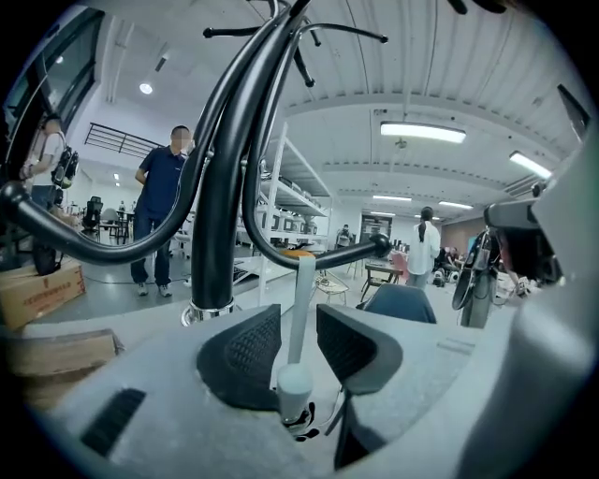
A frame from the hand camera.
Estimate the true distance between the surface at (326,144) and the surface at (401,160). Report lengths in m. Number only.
1.73
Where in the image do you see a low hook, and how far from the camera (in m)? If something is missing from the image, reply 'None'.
(360,250), 0.11 m
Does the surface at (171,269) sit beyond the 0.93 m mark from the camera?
yes
